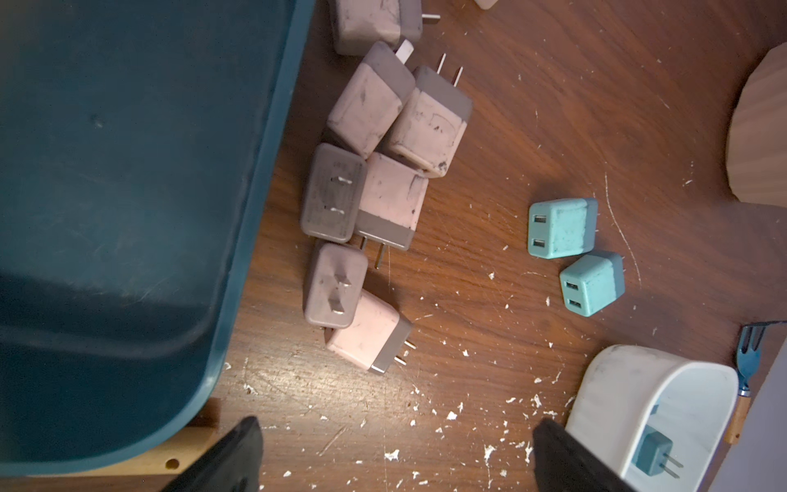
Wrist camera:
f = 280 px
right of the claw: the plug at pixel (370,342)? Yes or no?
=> no
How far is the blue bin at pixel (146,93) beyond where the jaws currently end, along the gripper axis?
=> approximately 9.5 cm
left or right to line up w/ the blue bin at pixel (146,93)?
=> left
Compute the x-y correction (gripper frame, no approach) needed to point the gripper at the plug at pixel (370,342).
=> 1.5 cm left / 3.8 cm down
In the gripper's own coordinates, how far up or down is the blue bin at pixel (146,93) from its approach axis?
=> 9.4 cm up
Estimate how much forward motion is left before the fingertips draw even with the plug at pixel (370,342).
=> approximately 7.2 cm
